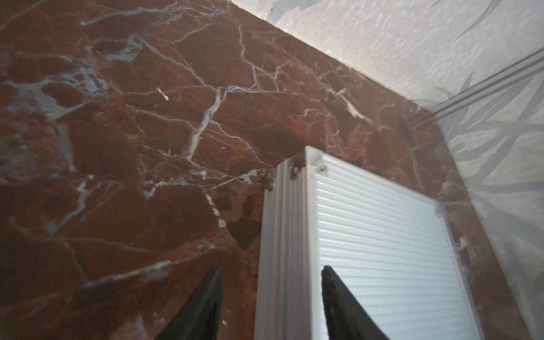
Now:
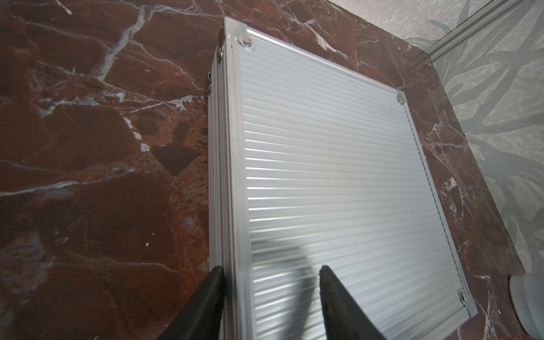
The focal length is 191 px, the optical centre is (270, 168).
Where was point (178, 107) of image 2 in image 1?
[246, 181]
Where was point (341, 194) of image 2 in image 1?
[399, 286]
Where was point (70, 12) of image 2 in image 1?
[167, 98]
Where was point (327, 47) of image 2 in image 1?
[356, 114]
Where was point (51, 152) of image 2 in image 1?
[152, 232]
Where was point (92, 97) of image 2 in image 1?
[182, 176]
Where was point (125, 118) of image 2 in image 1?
[207, 195]
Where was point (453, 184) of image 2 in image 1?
[463, 244]
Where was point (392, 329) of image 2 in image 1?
out of view
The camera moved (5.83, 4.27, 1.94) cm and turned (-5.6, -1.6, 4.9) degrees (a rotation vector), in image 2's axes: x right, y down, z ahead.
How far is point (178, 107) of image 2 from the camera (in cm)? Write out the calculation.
In image 1: (246, 181)
Lens distortion: small
Without the rotation = (246, 181) rotated by (5.6, 1.6, -4.9) degrees = (252, 164)
Disparity in x = 252 − 178 = 74 px
Pixels from centre = 252 − 270 = -18 px
Depth = (focal length × move right − pixels from centre × move ahead) ÷ disparity = (191 × 5.83 − (-18) × 1.94) ÷ 74 = (1113.53 − (-34.92)) ÷ 74 = 1148.45 ÷ 74 = 15.5 cm
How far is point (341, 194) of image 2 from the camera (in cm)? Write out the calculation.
In image 1: (399, 286)
Lens distortion: small, but non-square pixels can throw off triangulation
Depth ≈ 12.4 cm
